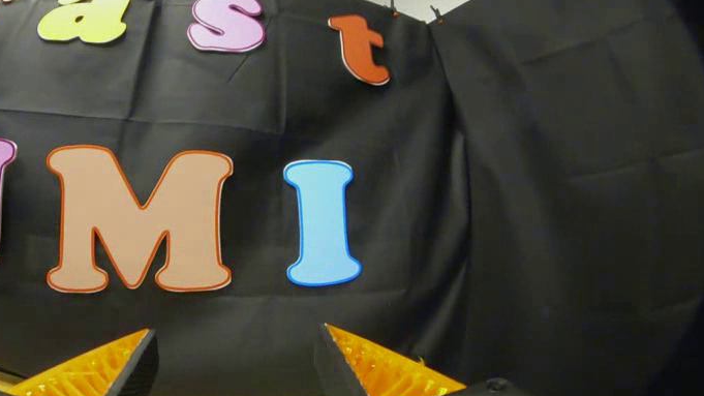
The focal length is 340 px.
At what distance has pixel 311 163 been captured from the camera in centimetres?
73.5

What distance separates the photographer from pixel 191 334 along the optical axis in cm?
54.9

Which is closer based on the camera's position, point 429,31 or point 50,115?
point 50,115

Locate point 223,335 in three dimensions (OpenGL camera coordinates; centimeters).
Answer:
(-23.6, -31.9, -57.8)

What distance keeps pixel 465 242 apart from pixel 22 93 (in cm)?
122.5

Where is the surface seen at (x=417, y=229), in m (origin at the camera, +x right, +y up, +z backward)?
(0.173, -0.089, -0.852)

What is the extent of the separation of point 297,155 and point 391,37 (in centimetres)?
69.9

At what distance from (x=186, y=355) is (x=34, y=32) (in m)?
0.956

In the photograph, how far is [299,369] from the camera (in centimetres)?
62.8

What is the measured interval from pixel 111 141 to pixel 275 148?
353mm

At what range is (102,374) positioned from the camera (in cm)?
8.1

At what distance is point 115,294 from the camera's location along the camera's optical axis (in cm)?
46.9

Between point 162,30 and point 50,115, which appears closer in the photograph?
point 50,115

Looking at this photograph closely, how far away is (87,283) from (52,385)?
0.532 meters

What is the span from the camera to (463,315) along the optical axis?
0.907 metres

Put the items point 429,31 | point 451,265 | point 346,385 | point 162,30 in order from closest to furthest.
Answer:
point 346,385, point 162,30, point 451,265, point 429,31

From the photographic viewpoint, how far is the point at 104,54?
1.742ft

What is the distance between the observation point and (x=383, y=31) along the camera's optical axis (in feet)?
3.488

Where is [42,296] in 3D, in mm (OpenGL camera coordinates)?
(-534, -220, -377)

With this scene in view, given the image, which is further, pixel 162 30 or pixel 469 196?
pixel 469 196

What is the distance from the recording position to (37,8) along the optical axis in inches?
16.88

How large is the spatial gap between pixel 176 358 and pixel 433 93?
1115mm

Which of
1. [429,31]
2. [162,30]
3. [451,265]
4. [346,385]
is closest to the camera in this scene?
[346,385]
